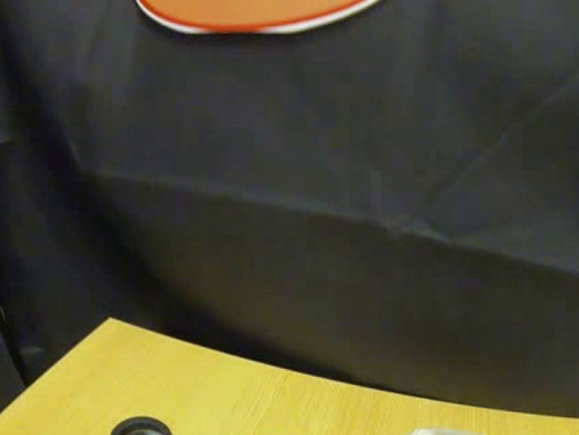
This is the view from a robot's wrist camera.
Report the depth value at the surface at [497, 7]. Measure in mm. 232
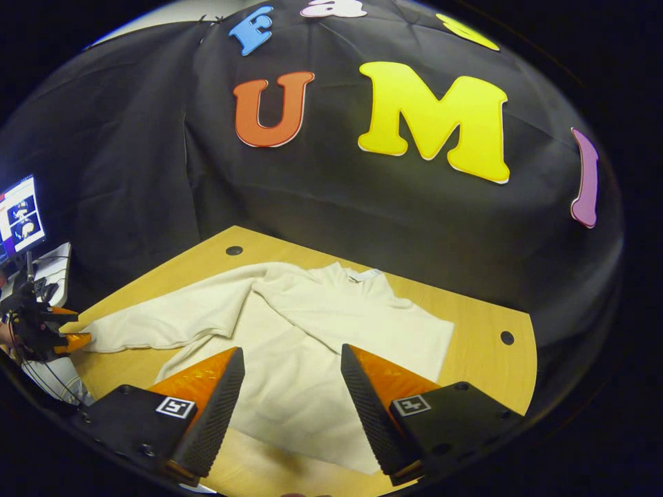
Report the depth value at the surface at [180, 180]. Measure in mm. 744
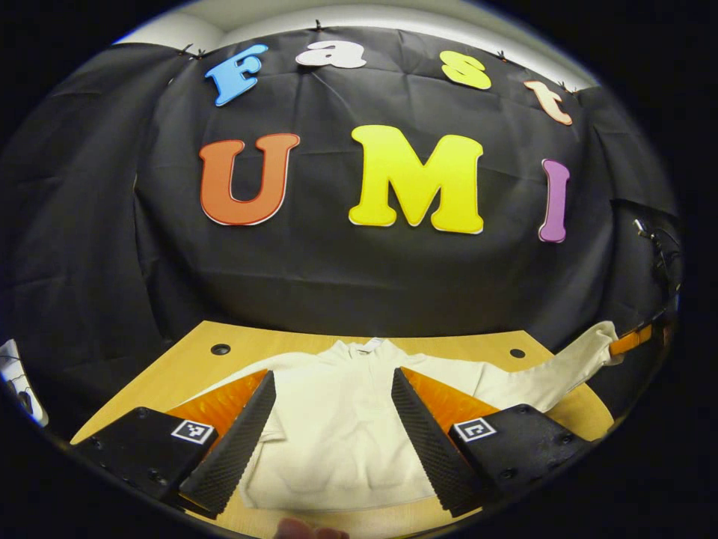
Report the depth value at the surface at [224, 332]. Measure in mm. 574
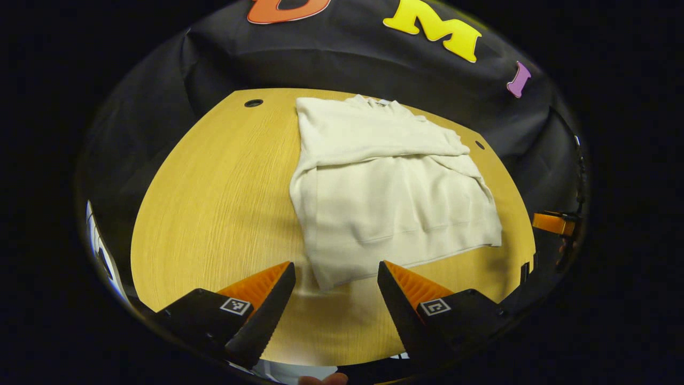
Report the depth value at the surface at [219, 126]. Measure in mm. 284
